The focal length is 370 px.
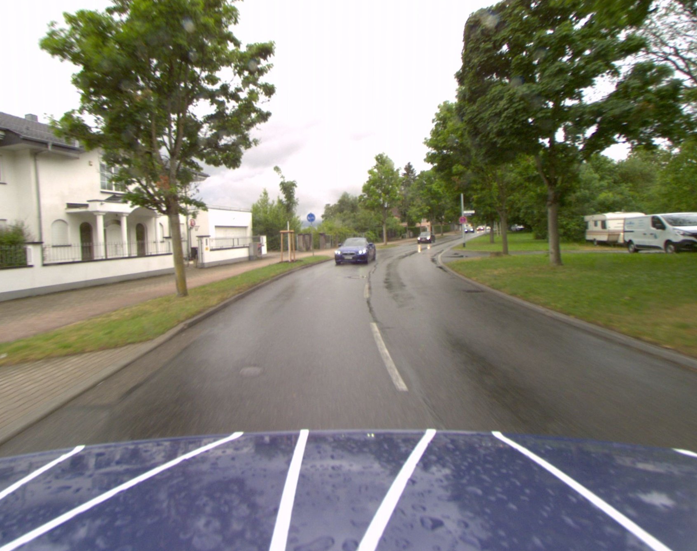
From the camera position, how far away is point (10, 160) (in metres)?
14.7

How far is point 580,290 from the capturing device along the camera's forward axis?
31.7 feet

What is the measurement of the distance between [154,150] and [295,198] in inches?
488

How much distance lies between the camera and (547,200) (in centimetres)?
1362

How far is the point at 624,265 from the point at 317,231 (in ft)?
108

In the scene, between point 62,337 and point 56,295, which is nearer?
point 62,337

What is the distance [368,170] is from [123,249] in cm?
2900

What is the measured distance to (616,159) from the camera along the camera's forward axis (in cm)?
5591

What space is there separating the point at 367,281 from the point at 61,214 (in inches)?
590

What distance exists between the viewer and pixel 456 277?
14524mm

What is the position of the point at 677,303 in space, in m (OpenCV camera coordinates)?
(6.01, 0.46, 7.81)

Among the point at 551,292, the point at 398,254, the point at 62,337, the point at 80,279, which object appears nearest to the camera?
the point at 62,337

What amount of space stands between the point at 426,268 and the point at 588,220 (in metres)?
22.2

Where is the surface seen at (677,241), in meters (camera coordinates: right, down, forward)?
(13.81, -1.56, 17.67)

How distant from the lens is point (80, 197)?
17.2 metres

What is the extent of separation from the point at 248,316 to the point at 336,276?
691cm

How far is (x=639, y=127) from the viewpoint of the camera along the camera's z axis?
37.9 feet

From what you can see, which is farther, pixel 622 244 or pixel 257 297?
pixel 622 244

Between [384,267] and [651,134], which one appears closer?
[651,134]

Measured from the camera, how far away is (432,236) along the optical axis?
4967 cm

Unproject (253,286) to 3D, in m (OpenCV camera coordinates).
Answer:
(-3.07, 0.34, 11.72)

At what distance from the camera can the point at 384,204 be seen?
1676 inches

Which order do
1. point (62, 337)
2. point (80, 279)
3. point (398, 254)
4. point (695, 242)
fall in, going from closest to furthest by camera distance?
point (62, 337) → point (80, 279) → point (695, 242) → point (398, 254)
